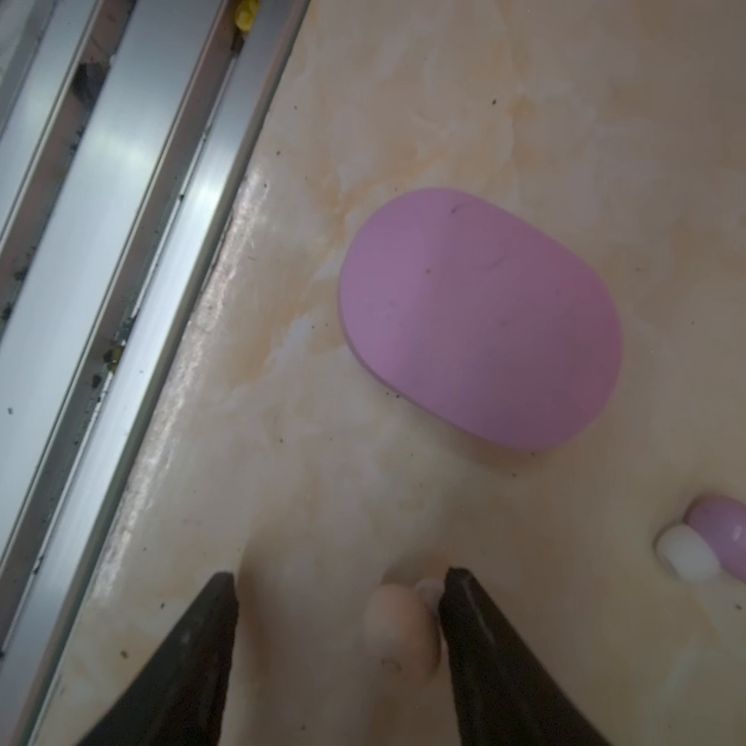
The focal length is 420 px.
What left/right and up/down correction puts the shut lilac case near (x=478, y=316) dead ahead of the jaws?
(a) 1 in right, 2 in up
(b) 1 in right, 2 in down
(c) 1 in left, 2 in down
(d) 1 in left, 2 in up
a
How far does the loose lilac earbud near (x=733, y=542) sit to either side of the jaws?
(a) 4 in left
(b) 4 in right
b
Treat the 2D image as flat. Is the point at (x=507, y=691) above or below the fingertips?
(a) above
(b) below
b
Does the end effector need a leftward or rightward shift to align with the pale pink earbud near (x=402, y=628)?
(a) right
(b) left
a
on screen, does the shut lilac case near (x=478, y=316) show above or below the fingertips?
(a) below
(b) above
b
